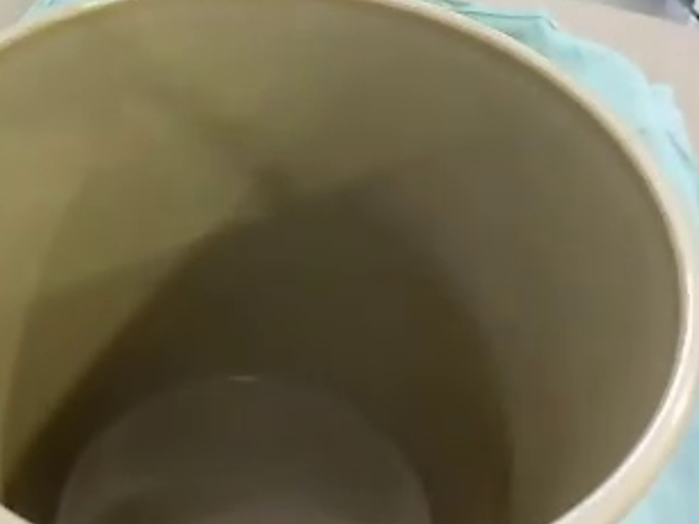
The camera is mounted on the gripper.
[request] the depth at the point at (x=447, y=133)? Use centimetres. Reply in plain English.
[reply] From where the picture was taken, the point at (x=447, y=133) is about 10.9 cm away.
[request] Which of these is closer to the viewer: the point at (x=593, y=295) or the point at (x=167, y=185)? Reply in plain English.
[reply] Comparing the point at (x=593, y=295) and the point at (x=167, y=185), the smaller distance from the camera belongs to the point at (x=593, y=295).
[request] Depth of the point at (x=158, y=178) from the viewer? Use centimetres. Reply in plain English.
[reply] The z-distance from the camera to the point at (x=158, y=178) is 11.6 cm.
